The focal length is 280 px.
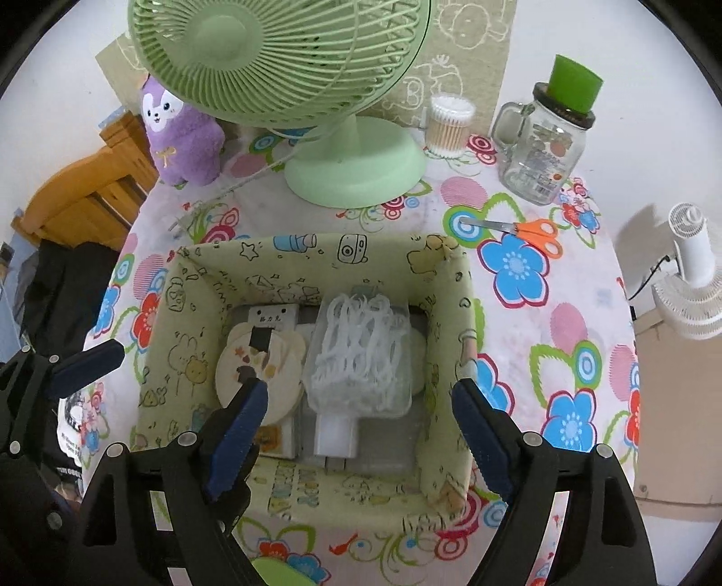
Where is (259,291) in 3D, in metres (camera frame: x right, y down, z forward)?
(-0.076, -0.013, 0.203)

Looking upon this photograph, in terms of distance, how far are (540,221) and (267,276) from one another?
0.975ft

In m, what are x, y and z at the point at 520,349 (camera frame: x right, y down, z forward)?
(0.145, 0.037, 0.217)

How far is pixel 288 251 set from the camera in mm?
160

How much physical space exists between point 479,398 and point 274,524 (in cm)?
21.1

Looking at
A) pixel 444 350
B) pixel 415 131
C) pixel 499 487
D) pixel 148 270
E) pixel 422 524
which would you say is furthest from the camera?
pixel 415 131

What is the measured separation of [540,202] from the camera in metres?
0.27

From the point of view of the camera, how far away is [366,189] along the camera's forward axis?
27.8cm

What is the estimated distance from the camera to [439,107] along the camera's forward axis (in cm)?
24.8

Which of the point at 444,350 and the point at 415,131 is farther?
the point at 415,131

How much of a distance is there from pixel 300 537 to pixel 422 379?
17.4 cm

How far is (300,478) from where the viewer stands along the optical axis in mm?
146

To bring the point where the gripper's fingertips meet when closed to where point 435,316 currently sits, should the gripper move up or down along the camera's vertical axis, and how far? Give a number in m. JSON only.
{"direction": "up", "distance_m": 0.031}

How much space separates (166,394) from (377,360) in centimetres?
14.2

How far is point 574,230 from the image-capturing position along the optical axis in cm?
25.8

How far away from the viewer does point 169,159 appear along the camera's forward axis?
274 millimetres

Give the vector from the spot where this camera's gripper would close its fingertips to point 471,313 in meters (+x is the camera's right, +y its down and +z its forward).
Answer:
(0.056, -0.034, 0.004)

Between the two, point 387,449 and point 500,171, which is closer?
point 387,449

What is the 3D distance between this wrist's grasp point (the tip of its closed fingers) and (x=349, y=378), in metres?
0.02

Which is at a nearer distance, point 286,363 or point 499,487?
point 499,487

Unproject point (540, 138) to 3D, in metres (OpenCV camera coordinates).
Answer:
(0.184, -0.172, 0.197)

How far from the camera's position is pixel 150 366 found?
138mm

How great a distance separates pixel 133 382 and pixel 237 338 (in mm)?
177

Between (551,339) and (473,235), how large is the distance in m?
0.13

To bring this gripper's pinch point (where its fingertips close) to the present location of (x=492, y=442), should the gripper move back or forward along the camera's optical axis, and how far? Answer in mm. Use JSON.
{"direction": "back", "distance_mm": 56}

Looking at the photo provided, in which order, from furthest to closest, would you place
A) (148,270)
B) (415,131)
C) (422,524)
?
(415,131) > (148,270) > (422,524)

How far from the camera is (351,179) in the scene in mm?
278
